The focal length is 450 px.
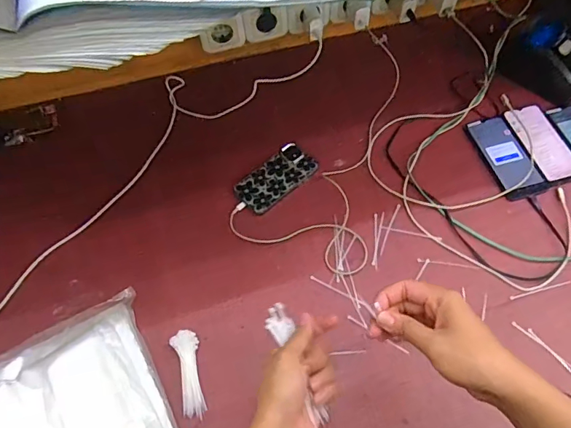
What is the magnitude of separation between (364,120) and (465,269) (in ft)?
1.025

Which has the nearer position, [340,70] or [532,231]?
[532,231]

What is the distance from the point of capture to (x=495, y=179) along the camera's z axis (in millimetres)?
765

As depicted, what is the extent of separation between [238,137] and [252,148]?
3.1 centimetres

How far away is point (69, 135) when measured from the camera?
0.849m

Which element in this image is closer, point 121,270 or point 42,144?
point 121,270

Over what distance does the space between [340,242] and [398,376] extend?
0.216 m

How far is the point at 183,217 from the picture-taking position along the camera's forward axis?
737 millimetres

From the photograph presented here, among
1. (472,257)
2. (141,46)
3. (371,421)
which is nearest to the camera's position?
(141,46)

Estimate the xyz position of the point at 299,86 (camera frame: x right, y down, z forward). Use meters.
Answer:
(0.025, -0.228, 0.812)

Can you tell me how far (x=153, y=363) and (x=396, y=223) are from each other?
16.59 inches

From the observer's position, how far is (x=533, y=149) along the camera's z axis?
0.784m

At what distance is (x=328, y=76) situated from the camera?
81.2cm

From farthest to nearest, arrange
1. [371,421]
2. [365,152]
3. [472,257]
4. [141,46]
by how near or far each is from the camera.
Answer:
[365,152], [472,257], [371,421], [141,46]

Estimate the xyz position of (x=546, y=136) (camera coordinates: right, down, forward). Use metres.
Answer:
(0.456, -0.136, 0.792)

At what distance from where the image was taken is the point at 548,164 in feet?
2.518

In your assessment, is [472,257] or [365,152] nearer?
[472,257]

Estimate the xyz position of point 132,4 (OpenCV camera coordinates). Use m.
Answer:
(-0.107, -0.147, 0.317)

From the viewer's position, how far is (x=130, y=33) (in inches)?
12.93

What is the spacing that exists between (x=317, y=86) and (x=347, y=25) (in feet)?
0.527

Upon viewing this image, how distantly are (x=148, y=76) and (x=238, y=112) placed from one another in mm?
225

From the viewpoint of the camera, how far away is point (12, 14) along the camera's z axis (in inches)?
11.94

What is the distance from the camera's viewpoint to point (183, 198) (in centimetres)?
75.1
